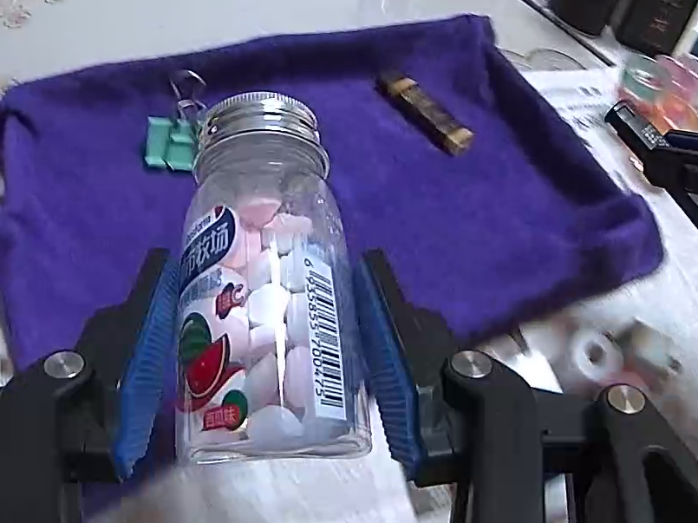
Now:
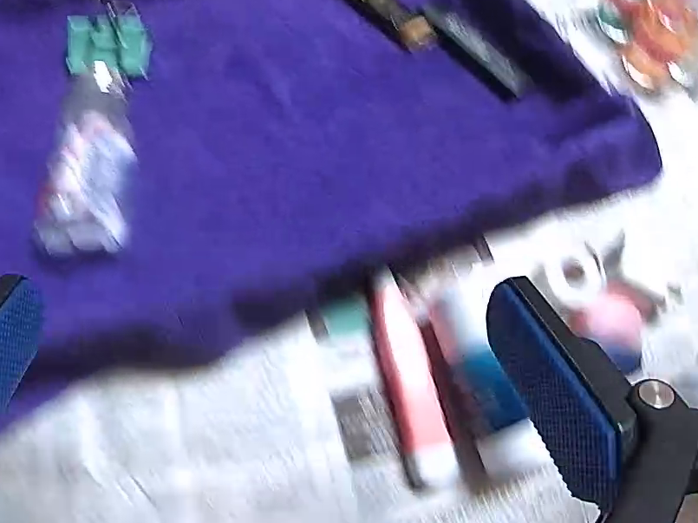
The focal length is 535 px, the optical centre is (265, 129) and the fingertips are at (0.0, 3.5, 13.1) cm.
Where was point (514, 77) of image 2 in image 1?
[540, 181]
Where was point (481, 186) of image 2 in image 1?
[516, 282]
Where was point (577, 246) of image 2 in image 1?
[595, 332]
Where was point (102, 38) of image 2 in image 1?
[180, 134]
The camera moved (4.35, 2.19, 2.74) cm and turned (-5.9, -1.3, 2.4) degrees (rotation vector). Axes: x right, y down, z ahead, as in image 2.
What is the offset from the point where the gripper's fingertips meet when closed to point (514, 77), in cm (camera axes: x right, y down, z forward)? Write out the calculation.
Match in image 1: (540, 181)
Lens distortion: too large to triangulate
Depth by eye ≈ 27.1 cm
Right of the camera ≈ 13.7 cm
Down from the camera ≈ -2.9 cm
From the fingertips = (right, down, depth) − fingertips = (13.7, -2.9, 27.1) − (0.0, 3.5, 13.1) = (13.7, -6.4, 14.0) cm
Would the fingertips close on that exact spot? no
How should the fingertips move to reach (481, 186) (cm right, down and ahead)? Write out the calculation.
Match in image 1: (516, 282)
Lens distortion: too large to triangulate
Depth by eye ≈ 19.8 cm
Right of the camera ≈ 8.5 cm
Down from the camera ≈ 2.2 cm
From the fingertips = (right, down, depth) − fingertips = (8.5, 2.2, 19.8) − (0.0, 3.5, 13.1) = (8.5, -1.3, 6.7) cm
Would the fingertips close on that exact spot? no
